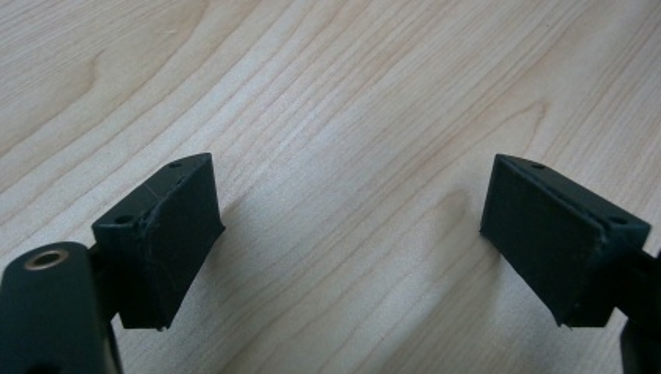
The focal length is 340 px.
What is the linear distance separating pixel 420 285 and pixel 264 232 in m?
0.049

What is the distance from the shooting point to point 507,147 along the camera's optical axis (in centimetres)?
11.7

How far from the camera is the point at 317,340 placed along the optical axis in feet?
0.304

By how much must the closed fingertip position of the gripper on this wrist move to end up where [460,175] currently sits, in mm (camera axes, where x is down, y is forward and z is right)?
(-10, 0, 33)

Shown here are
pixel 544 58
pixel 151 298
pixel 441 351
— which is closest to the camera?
pixel 151 298

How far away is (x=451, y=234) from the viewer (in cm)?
10.5

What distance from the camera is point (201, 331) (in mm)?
93

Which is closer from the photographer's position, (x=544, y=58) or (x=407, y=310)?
(x=407, y=310)

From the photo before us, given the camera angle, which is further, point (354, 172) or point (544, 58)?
point (544, 58)

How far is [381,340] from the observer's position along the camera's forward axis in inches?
3.64

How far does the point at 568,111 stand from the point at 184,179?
13.2cm

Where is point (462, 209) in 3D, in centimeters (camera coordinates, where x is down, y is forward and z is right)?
(0.7, 10.8, 4.3)

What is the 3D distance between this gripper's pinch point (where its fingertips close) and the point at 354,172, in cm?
1.2

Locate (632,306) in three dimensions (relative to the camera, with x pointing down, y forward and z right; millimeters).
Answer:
(22, 61, 55)

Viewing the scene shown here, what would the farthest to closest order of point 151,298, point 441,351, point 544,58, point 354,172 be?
point 544,58, point 354,172, point 441,351, point 151,298

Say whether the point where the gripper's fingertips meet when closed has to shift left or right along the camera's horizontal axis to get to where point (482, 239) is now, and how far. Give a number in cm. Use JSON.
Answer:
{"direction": "right", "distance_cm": 3.7}

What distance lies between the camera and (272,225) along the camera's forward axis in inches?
4.15

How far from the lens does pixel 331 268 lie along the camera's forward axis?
100mm

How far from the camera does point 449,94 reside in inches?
4.95

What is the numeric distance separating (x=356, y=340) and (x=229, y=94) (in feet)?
0.308

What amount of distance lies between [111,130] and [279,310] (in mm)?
86

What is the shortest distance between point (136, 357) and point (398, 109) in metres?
0.112

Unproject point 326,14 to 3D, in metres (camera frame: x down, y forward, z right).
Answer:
(-0.072, 0.141, -0.001)

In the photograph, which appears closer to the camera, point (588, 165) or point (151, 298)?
point (151, 298)

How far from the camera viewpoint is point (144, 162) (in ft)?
0.371

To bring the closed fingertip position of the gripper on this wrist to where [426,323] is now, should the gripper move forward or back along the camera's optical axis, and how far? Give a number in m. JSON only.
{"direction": "back", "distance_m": 0.018}

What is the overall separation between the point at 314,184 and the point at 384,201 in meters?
0.023
